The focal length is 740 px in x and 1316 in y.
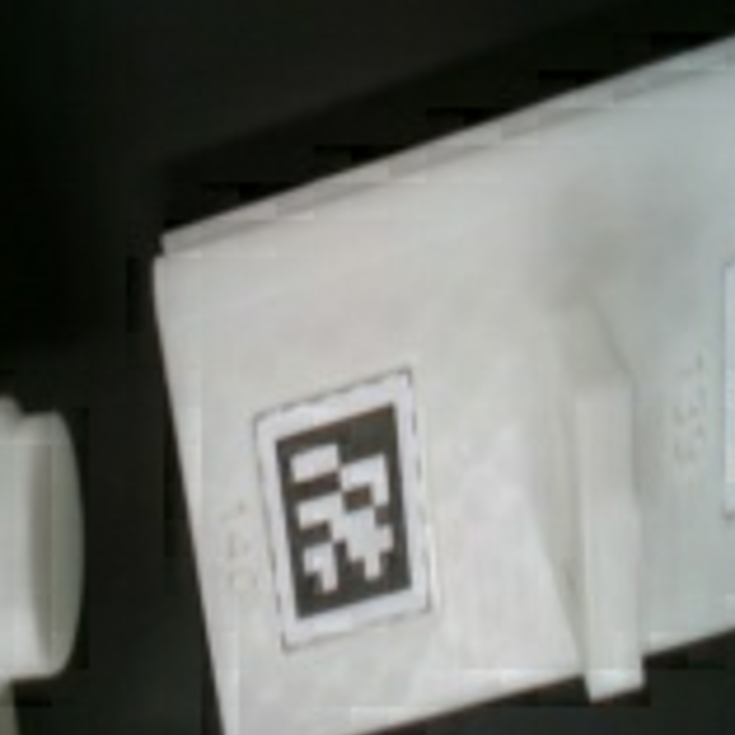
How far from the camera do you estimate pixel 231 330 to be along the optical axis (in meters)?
0.12

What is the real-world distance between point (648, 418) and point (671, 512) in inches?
0.42

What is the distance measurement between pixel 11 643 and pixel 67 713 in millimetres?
54

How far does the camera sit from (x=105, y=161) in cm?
12.1

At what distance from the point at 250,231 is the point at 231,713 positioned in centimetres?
4.9

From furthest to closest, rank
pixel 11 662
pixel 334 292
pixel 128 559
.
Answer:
pixel 128 559, pixel 334 292, pixel 11 662

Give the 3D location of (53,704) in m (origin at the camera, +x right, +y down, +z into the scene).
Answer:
(-0.062, 0.037, 0.142)

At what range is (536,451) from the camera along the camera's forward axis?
0.12 meters

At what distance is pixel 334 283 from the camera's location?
0.12 m

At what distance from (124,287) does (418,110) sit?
53 mm

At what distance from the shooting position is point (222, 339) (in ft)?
0.38

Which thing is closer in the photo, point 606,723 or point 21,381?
point 21,381

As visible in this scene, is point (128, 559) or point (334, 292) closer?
point (334, 292)

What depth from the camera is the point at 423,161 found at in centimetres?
11.7

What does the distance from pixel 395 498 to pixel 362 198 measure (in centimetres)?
2.9

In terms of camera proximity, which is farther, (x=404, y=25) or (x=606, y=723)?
(x=606, y=723)

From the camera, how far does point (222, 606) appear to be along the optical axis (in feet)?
0.41

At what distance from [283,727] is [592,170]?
0.07m

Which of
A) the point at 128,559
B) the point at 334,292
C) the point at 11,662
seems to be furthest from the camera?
the point at 128,559

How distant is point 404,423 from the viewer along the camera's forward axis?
12.0 centimetres

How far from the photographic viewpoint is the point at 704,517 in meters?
0.13

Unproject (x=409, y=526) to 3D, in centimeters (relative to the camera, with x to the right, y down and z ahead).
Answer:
(0.7, 1.5, 12.4)

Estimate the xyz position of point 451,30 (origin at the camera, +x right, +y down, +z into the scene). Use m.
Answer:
(0.014, -0.031, 0.120)
